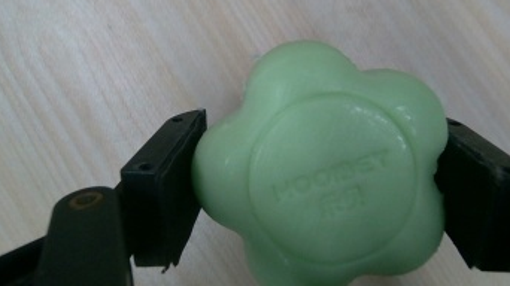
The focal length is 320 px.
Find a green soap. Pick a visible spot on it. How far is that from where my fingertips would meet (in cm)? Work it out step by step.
Where the fingertips would meet: pixel (303, 132), depth ≈ 11.2 cm
Green soap: pixel (315, 164), depth ≈ 6.8 cm
Ahead = object depth - fingertip depth = 6.8 - 11.2 = -4.4 cm
Right of the fingertips ≈ -0.1 cm
Down from the fingertips ≈ 0.4 cm
Distance = sqrt(ahead^2 + right^2 + down^2) = sqrt((-4.4)^2 + (-0.1)^2 + 0.4^2) = 4.4 cm
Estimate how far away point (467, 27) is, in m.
0.13
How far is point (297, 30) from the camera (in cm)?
12.7
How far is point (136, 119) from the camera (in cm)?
12.4
